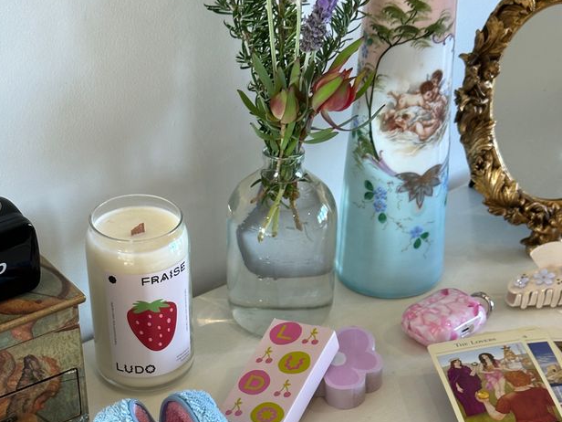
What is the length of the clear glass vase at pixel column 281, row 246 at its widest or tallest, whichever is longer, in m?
Around 0.13 m long.
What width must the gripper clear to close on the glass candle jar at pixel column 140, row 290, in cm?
That'd be about 7 cm.
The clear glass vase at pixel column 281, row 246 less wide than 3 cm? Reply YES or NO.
NO.
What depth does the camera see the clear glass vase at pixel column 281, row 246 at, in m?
1.01 m or so.
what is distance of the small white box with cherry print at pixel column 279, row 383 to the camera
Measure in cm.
96 cm, roughly.
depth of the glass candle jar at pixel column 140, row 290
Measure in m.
Roughly 0.93 m from the viewpoint.
